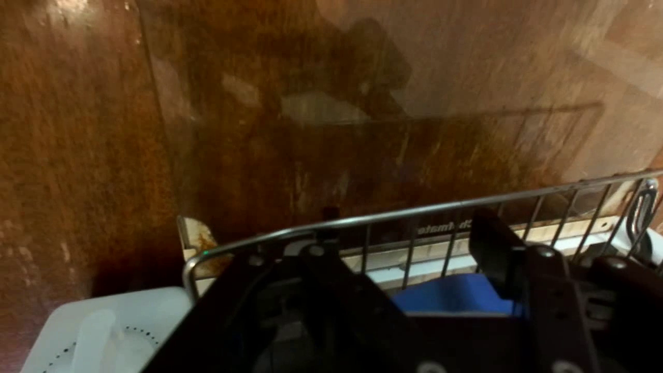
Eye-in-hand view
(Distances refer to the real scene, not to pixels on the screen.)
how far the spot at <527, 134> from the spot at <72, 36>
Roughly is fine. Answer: 24 cm
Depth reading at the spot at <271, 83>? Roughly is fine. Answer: 17 cm
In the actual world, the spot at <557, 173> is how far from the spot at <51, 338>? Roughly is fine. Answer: 30 cm
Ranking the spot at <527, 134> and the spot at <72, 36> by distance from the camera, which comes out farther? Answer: the spot at <527, 134>
